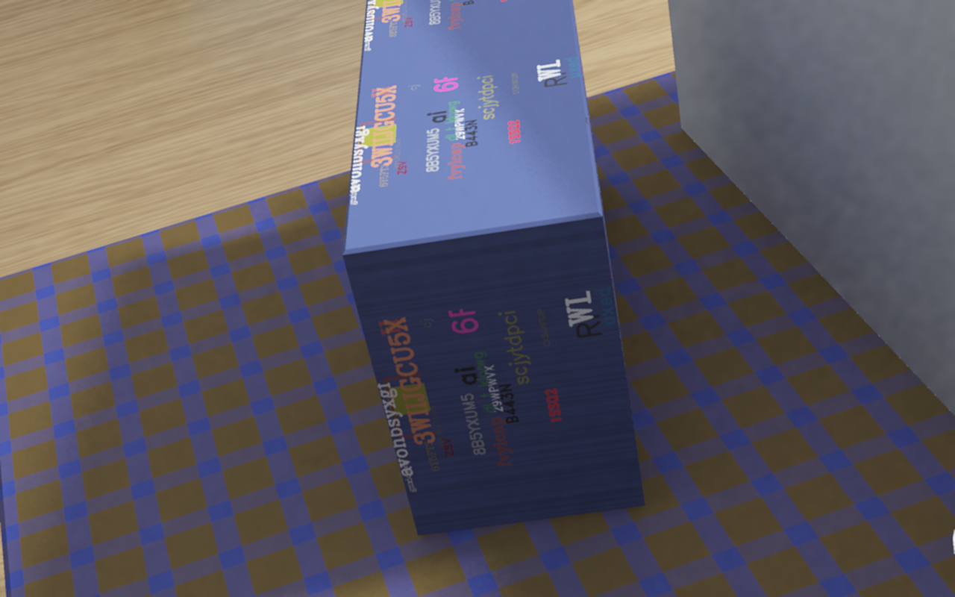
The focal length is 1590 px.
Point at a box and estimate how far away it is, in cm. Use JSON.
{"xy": [487, 265], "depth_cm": 35.5}
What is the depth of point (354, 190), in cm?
37.2
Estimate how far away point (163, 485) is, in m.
0.438
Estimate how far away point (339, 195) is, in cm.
54.4
